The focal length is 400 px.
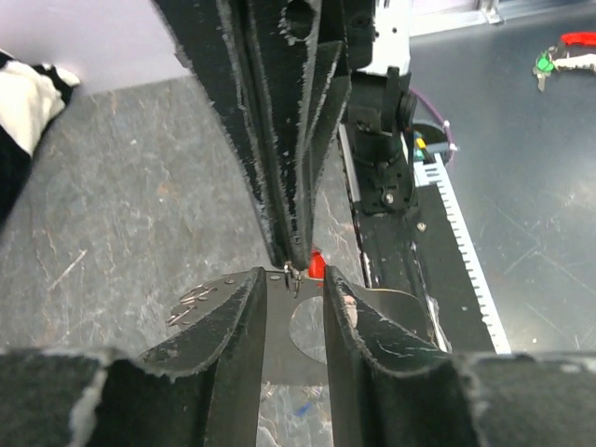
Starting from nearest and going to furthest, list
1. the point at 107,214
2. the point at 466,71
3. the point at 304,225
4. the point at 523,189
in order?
the point at 304,225
the point at 523,189
the point at 107,214
the point at 466,71

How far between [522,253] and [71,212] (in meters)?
0.612

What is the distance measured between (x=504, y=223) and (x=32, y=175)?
705 millimetres

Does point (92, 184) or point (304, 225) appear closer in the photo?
point (304, 225)

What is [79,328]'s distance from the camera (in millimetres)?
491

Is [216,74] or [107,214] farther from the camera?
[107,214]

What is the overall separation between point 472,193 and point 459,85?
0.206 m

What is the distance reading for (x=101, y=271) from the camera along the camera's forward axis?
1.743 ft

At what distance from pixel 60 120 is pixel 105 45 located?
6.19 inches

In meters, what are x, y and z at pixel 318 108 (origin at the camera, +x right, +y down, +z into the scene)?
(0.007, -0.038, 0.132)

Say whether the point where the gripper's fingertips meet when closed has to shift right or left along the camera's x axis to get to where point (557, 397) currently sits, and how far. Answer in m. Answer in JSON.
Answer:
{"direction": "right", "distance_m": 0.022}

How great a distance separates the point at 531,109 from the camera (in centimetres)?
56.9

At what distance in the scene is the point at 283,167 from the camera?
120mm

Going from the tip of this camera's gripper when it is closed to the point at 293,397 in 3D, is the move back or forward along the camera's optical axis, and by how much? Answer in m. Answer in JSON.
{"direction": "forward", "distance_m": 0.265}

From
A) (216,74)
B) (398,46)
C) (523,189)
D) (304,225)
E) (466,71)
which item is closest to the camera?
(216,74)

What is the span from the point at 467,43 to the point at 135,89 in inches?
23.05

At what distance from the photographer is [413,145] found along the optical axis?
1.801 ft

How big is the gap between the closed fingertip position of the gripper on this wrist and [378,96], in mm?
339

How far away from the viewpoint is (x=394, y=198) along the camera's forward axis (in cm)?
51.0

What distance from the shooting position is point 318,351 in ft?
1.424

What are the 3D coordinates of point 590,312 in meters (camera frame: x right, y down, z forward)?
(0.303, 0.092, 0.412)

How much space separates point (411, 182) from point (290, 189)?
42.7 cm

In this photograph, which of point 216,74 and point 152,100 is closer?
point 216,74

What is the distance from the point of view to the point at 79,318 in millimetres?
499

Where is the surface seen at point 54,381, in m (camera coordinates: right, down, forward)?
(-0.020, 0.013, 0.032)

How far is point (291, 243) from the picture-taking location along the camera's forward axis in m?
0.133

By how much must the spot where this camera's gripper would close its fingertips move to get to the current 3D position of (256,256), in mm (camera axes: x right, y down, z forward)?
(-51, 23, 361)
